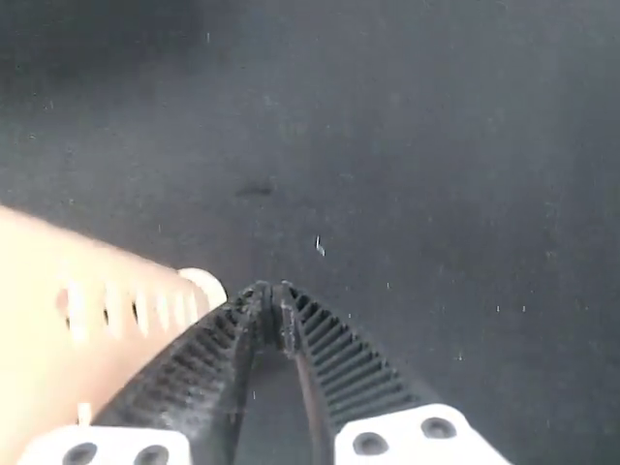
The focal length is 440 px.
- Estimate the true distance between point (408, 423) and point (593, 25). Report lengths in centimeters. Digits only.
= 24.0
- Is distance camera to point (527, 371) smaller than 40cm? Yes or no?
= Yes
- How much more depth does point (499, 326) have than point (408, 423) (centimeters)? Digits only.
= 12.5
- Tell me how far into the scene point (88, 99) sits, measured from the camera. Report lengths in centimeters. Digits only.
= 22.8
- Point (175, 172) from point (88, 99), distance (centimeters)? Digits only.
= 6.2
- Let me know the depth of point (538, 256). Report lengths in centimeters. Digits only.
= 20.7
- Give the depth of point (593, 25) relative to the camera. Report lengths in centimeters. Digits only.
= 22.6
